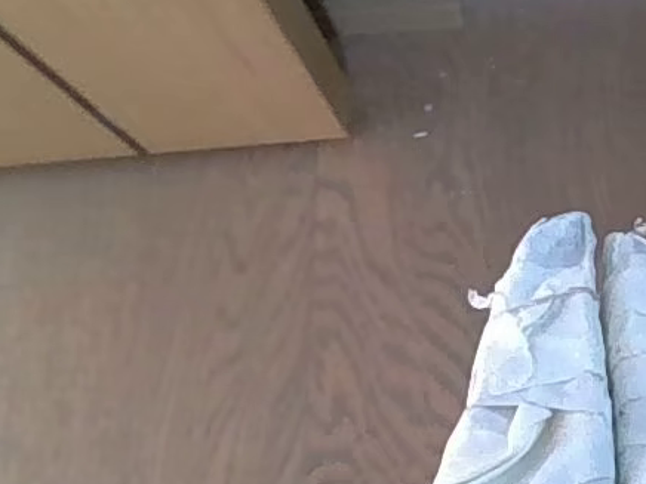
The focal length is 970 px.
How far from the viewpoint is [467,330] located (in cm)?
69.9

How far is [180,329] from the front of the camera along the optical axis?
2.486ft

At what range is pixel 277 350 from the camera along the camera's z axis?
0.733m

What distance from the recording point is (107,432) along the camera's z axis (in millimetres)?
749

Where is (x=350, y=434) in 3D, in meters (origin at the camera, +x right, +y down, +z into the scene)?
(0.022, 0.139, 0.701)

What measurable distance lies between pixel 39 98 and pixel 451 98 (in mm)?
294

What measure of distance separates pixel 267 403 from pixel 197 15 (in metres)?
0.286

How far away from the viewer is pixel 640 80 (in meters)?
0.727

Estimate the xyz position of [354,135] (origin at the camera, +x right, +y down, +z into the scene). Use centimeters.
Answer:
(2.8, -8.3, 77.2)

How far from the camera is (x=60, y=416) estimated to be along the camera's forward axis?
762 millimetres

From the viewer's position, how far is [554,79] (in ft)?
2.444

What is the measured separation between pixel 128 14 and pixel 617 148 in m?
0.358

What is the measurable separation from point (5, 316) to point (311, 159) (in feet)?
0.867

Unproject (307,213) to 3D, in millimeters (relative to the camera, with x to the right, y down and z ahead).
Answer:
(-8, -21, 761)

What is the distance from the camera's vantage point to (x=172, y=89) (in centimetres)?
67.7

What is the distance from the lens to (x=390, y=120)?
0.768 metres

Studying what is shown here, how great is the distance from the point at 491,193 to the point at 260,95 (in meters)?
0.185
